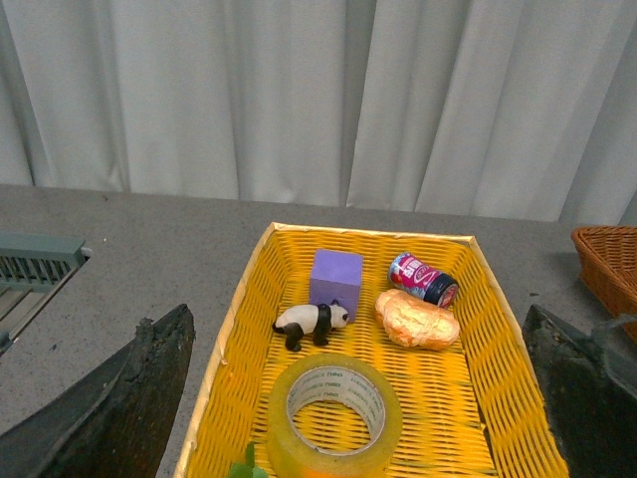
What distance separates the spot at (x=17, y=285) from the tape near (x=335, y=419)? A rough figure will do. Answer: About 536 mm.
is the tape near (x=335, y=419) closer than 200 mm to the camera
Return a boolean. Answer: False
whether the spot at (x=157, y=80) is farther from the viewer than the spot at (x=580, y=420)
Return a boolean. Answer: True
